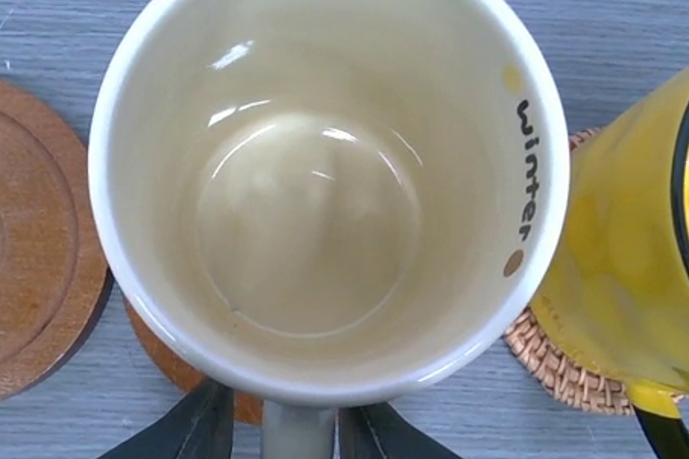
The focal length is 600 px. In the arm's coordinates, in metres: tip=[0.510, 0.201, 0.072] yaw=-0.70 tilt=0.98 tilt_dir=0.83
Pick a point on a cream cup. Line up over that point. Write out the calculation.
Cream cup: pixel (327, 172)
Where the gripper would land: (283, 386)
Gap right in the picture: about 0.011 m
Gap up in the picture: about 0.054 m
Picture right, in the arm's axes = (cos(yaw), sin(yaw)) = (cos(-0.70), sin(-0.70)) = (0.765, -0.644)
Picture up, in the arm's axes = (-sin(yaw), cos(yaw)) = (0.644, 0.765)
Move = gap right * picture right + gap up * picture up = 0.011 * (0.765, -0.644) + 0.054 * (0.644, 0.765) = (0.043, 0.034) m
Goal = tip + move = (0.510, 0.201) + (0.043, 0.034) = (0.553, 0.235) m
Distance to move = sqrt(0.043^2 + 0.034^2) = 0.055 m
Lined up before moving (within 0.02 m)? 0.055 >= 0.02, so no
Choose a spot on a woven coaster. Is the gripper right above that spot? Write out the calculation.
Woven coaster: pixel (559, 368)
Where the gripper would land: (283, 386)
Gap right in the picture: about 0.096 m
Gap up in the picture: about 0.006 m
Picture right, in the arm's axes = (cos(yaw), sin(yaw)) = (cos(-0.70), sin(-0.70)) = (0.765, -0.644)
Picture up, in the arm's axes = (-sin(yaw), cos(yaw)) = (0.644, 0.765)
Move = gap right * picture right + gap up * picture up = 0.096 * (0.765, -0.644) + 0.006 * (0.644, 0.765) = (0.077, -0.057) m
Goal = tip + move = (0.510, 0.201) + (0.077, -0.057) = (0.587, 0.144) m
Distance to move = sqrt(0.077^2 + (-0.057)^2) = 0.096 m
Lined up (within 0.02 m)? 0.096 >= 0.02, so no
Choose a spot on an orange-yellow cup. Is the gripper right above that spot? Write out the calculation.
Orange-yellow cup: pixel (680, 233)
Where the gripper would land: (283, 386)
Gap right in the picture: about 0.076 m
Gap up in the picture: about 0.030 m
Picture right, in the arm's axes = (cos(yaw), sin(yaw)) = (cos(-0.70), sin(-0.70)) = (0.765, -0.644)
Picture up, in the arm's axes = (-sin(yaw), cos(yaw)) = (0.644, 0.765)
Move = gap right * picture right + gap up * picture up = 0.076 * (0.765, -0.644) + 0.030 * (0.644, 0.765) = (0.077, -0.026) m
Goal = tip + move = (0.510, 0.201) + (0.077, -0.026) = (0.587, 0.175) m
Distance to move = sqrt(0.077^2 + (-0.026)^2) = 0.081 m
Lined up (within 0.02 m)? 0.081 >= 0.02, so no
